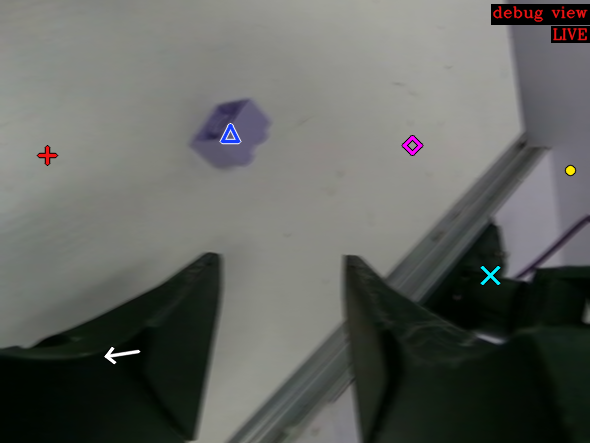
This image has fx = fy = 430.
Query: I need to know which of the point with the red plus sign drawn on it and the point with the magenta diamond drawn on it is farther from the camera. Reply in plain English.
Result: I'd go with the point with the magenta diamond drawn on it.
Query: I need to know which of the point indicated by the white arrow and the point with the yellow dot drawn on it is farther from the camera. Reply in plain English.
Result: I think the point with the yellow dot drawn on it.
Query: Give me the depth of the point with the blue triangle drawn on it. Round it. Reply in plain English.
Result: 0.22 meters or so.
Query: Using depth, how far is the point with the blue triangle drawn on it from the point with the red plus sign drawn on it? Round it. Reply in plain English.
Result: approx 0.08 meters
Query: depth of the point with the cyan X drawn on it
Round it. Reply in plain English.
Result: Its depth is about 0.43 meters.
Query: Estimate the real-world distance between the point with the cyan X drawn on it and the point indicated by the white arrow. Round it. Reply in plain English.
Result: That's roughly 0.44 meters.
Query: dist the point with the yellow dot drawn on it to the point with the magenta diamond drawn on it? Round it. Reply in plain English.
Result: Roughly 0.34 meters.
